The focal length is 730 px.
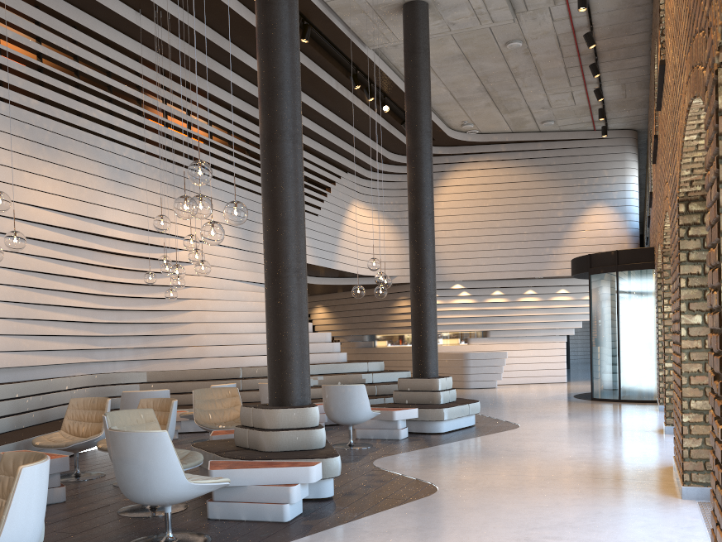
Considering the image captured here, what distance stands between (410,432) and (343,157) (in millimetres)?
8533

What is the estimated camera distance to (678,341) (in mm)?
5610

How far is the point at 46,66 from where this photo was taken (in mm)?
8720

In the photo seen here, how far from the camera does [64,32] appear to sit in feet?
30.0

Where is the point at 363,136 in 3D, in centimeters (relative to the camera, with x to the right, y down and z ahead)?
(5, -287, 1631)

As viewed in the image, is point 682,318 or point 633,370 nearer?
point 682,318

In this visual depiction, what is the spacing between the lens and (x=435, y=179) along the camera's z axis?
18.5m

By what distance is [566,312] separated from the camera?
62.7 feet

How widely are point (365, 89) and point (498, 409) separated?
20.8 feet

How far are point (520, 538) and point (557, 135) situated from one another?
590 inches

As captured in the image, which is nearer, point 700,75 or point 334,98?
point 700,75

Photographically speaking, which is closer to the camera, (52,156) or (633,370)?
(52,156)

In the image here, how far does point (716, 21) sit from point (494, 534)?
3059 mm

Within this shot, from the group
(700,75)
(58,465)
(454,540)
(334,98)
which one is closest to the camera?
(700,75)

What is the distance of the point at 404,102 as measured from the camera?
49.0ft

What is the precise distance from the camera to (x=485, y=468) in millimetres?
6783

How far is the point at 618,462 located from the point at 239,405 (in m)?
4.20

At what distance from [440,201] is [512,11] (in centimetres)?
745

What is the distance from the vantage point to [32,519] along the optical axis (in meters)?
3.07

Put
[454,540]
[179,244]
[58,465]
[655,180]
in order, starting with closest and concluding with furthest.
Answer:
[454,540]
[58,465]
[179,244]
[655,180]

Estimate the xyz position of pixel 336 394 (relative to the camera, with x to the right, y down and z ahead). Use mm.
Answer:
(-287, 1425, 8351)

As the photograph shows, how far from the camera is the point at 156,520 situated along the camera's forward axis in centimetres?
507

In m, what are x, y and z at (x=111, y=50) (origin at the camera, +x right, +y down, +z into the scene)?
(-3.26, -2.86, 9.92)
